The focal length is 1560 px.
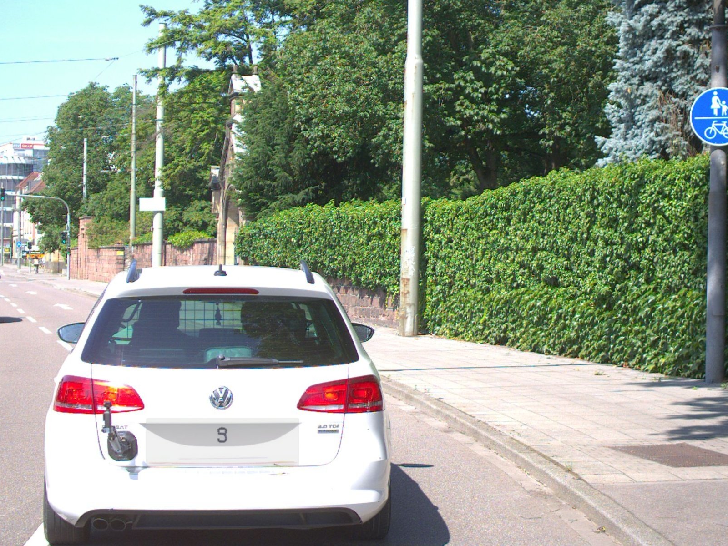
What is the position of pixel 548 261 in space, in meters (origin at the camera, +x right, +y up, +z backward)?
(2.54, 0.15, -21.51)

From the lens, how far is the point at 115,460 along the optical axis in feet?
22.0

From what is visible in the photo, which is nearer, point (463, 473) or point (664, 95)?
point (463, 473)

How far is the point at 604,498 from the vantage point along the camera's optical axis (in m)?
9.01

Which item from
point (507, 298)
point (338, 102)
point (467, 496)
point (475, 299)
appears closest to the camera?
point (467, 496)

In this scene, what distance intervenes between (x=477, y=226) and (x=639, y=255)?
6.00 metres

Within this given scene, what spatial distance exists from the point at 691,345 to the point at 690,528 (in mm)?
9492

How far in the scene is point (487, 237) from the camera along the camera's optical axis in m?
24.2

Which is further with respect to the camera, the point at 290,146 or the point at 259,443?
the point at 290,146

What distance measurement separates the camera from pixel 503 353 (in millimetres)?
20849

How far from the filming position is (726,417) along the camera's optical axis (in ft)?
41.8

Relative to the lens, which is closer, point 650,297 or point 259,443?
point 259,443

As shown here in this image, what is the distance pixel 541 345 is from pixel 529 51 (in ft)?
55.7

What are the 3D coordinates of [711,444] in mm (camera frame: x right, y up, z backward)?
(2487, -1220, -11178)

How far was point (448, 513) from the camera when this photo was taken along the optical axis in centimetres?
887

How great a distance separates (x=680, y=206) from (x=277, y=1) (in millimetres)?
33163

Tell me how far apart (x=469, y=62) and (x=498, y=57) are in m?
1.01

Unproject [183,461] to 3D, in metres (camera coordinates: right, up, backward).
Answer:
(-0.77, -0.80, -6.67)

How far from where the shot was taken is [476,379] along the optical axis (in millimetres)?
16535

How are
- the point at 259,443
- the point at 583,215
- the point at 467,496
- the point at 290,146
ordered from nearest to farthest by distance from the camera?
the point at 259,443 < the point at 467,496 < the point at 583,215 < the point at 290,146

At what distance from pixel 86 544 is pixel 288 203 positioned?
1352 inches

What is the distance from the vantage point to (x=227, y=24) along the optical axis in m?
47.1

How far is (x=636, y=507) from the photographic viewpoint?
8.78 metres
